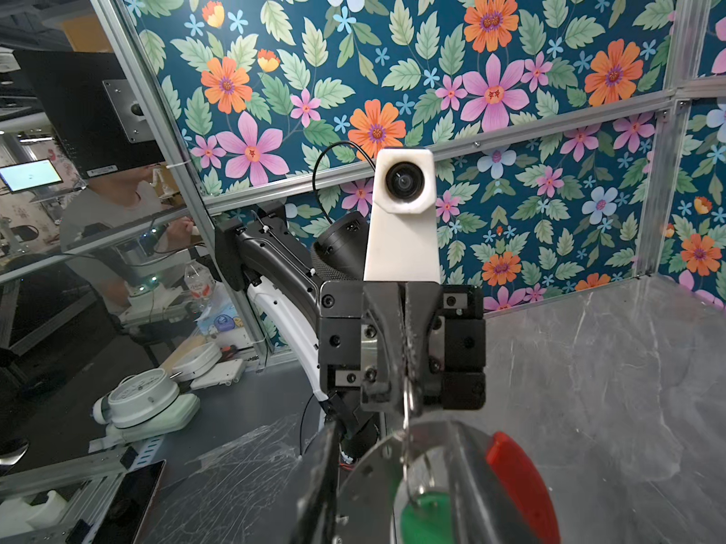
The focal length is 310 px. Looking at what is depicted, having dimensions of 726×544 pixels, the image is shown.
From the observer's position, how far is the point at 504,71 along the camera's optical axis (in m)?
0.58

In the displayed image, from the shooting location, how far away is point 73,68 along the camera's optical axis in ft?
2.03

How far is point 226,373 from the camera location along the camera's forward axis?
2.515 ft

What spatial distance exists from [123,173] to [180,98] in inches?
9.23

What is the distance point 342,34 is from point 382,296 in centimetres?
58.3

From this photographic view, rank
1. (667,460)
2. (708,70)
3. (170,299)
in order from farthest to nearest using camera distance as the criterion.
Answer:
(170,299)
(708,70)
(667,460)

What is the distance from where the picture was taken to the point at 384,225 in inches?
7.39

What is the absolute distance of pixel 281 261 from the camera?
1.207ft

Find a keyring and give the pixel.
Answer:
[405, 456]

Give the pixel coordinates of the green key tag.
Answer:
(425, 518)

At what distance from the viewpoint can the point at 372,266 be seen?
19.6 cm

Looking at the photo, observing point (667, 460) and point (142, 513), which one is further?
point (142, 513)

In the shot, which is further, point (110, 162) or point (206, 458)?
point (110, 162)

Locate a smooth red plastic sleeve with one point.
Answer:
(519, 481)

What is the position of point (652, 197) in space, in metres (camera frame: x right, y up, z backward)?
(0.700, 0.169, -0.670)

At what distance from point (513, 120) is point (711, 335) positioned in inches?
21.41

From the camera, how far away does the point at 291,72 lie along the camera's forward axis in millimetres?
583

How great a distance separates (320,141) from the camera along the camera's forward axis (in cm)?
63.4

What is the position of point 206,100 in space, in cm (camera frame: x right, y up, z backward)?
(-29.3, 30.6, -60.3)

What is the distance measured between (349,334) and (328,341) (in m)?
0.01
